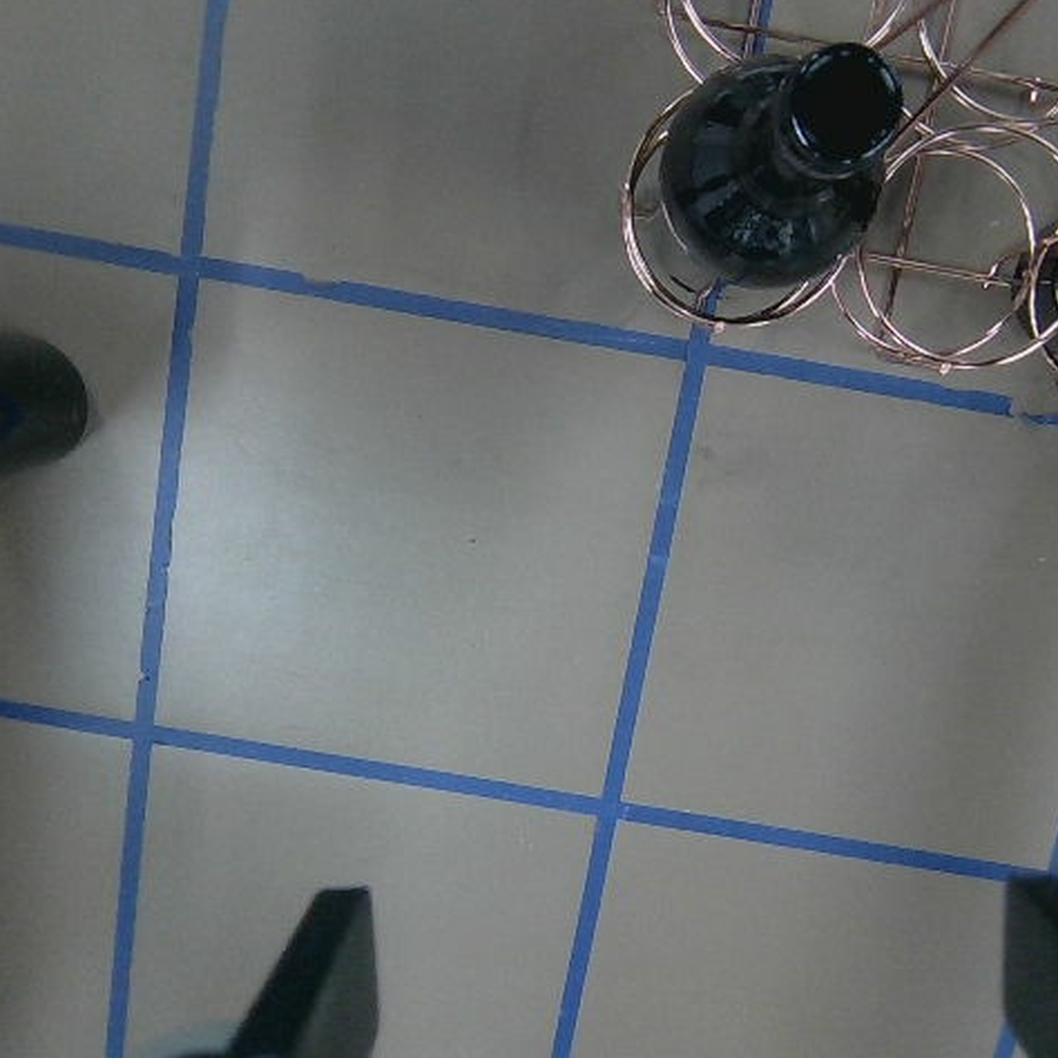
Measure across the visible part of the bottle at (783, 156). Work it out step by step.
Actual span ≈ 6.8 cm
Edges: (767, 56), (803, 280)
Span in pixels = √((803 − 767)² + (280 − 56)²) = 227 px
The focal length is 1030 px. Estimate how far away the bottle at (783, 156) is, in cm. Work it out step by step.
Depth = focal length × actual span ÷ span in pixels = 1030 × 6.8 ÷ 227 = 30.9 cm
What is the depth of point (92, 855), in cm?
54.4
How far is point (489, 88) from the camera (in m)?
0.468
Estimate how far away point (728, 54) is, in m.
0.451
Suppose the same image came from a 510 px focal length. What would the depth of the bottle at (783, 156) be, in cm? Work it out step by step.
Depth = focal length × actual span ÷ span in pixels = 510 × 6.8 ÷ 227 = 15.3 cm
